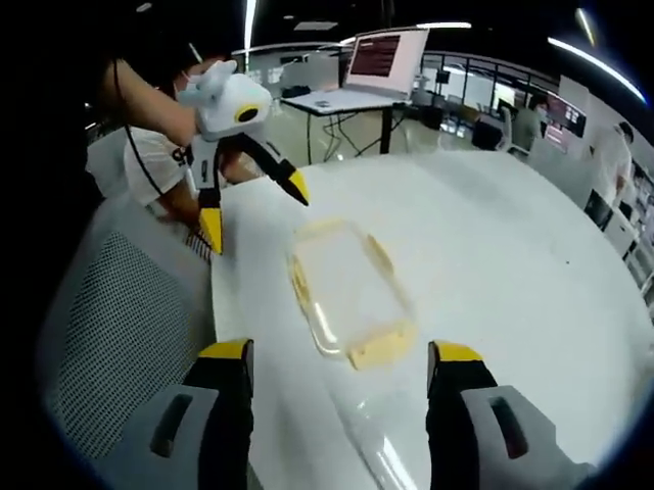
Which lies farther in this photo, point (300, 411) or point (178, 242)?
point (178, 242)

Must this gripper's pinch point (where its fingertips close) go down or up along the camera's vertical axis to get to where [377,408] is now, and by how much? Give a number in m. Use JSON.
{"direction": "down", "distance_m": 0.085}

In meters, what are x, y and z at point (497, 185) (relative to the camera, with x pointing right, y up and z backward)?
(0.437, 0.172, -0.449)

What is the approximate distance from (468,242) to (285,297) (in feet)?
0.911

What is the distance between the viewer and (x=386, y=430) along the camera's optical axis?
13.4cm

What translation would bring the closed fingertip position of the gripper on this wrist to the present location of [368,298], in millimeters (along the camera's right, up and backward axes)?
(25, 0, -105)

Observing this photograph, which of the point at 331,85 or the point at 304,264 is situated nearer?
the point at 304,264

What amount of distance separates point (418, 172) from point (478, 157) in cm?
36.5

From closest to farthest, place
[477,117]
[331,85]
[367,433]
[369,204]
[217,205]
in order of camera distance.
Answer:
[367,433] < [217,205] < [369,204] < [477,117] < [331,85]

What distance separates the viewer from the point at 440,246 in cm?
28.8

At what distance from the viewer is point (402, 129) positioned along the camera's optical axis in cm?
341.9

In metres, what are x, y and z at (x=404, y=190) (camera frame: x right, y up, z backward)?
(0.134, 0.114, -0.398)

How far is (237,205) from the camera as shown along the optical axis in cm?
36.9

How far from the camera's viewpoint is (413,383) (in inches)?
6.46

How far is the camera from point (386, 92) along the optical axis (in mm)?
474

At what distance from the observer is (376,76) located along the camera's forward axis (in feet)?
1.604

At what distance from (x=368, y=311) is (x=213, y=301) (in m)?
0.184

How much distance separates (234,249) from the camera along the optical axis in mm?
289

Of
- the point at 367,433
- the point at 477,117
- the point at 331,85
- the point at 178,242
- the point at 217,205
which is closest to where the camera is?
the point at 367,433

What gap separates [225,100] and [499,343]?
38.9cm

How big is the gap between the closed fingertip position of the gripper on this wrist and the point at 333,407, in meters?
0.088

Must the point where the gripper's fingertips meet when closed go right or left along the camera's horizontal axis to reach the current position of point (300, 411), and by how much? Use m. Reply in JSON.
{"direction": "left", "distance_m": 0.042}

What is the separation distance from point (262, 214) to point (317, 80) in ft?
16.429

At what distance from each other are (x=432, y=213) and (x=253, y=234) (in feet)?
0.965

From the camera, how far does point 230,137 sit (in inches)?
8.20

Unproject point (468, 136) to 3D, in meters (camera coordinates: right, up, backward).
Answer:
(2.654, 2.247, -3.308)

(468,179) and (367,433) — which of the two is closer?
(367,433)
